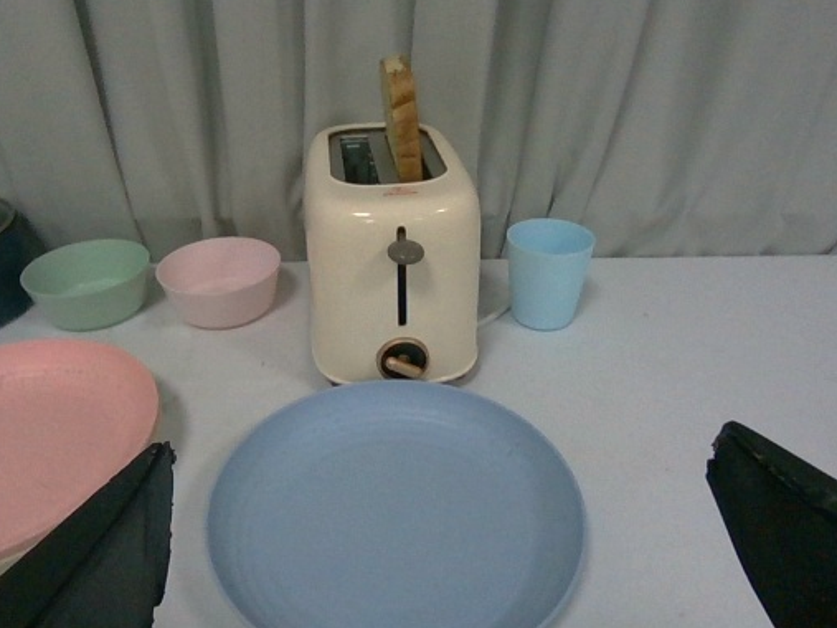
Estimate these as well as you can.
narrower than 0.3 metres, the cream toaster seen at (x=392, y=245)? Return a boolean. true
length the cream toaster seen at (x=392, y=245) please 0.186 metres
How far away from the viewer does the blue plate seen at (x=397, y=523) sit? 0.410 metres
How far away from the viewer does the cream toaster seen at (x=392, y=245) sit? 0.446 metres
